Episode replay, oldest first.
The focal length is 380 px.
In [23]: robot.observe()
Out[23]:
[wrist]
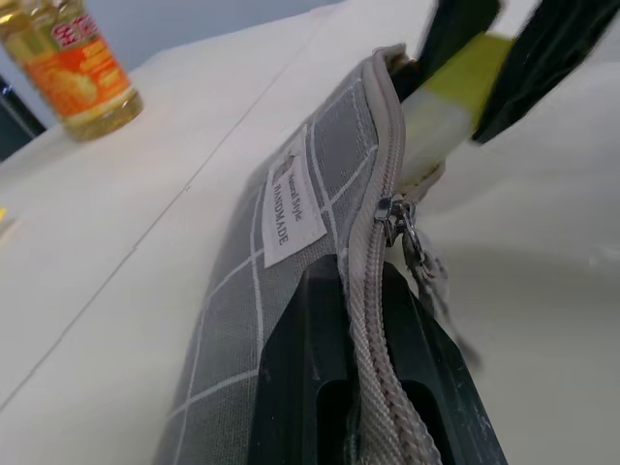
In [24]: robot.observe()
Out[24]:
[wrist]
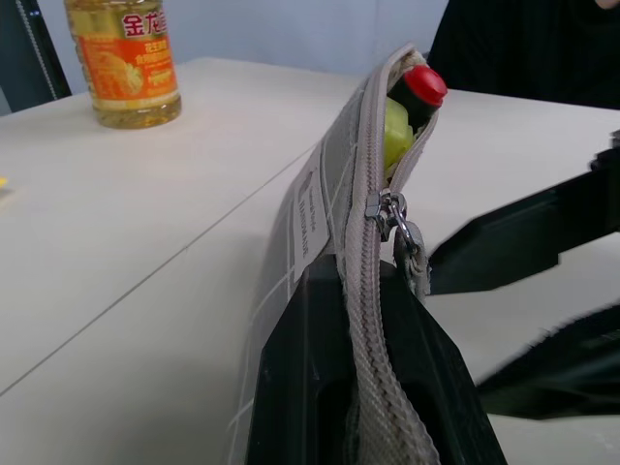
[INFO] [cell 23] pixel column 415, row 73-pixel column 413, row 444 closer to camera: pixel column 413, row 444
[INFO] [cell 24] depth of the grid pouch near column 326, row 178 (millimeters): 121
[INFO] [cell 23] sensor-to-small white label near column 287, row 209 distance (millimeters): 136
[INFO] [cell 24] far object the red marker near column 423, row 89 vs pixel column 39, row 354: pixel column 39, row 354
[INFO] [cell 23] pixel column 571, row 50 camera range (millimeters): 103
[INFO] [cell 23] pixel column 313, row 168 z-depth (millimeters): 137
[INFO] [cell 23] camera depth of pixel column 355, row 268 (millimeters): 72
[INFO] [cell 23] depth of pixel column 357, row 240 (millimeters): 76
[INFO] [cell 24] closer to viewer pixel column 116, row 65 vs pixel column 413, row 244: pixel column 413, row 244
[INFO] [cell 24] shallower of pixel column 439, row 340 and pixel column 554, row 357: pixel column 439, row 340
